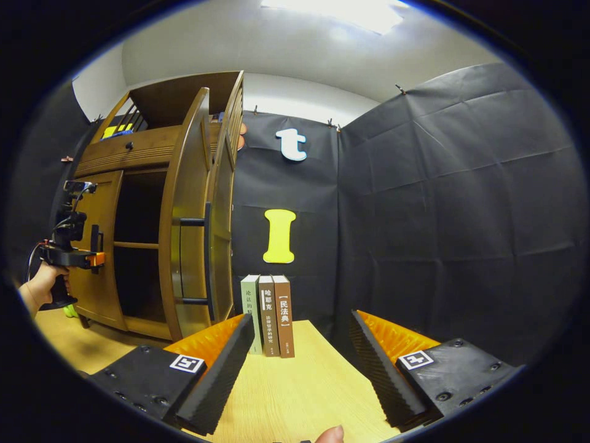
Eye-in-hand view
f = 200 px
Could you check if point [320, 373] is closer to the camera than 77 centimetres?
Yes

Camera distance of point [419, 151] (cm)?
Roughly 72 centimetres

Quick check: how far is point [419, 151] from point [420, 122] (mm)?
Roughly 186 millimetres

